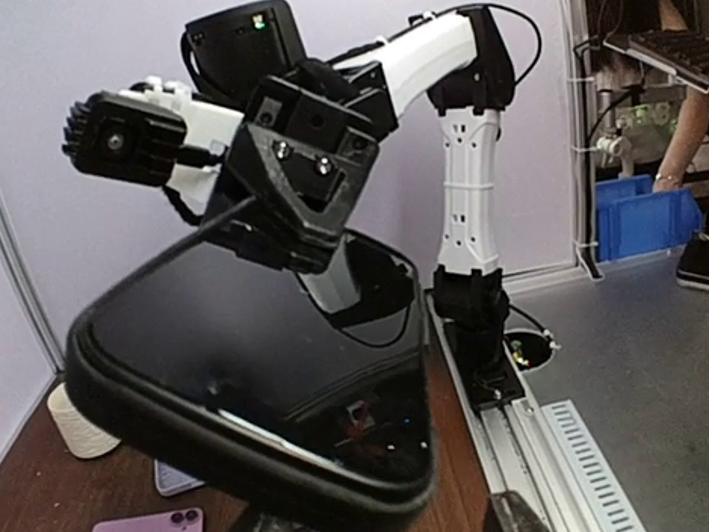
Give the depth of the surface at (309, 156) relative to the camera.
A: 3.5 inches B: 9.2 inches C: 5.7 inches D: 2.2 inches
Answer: B
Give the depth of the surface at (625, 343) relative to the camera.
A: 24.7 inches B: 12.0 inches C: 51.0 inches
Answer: A
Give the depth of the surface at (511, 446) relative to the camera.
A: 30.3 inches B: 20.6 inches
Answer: B
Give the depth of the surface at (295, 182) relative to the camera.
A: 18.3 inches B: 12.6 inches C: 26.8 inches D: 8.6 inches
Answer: D
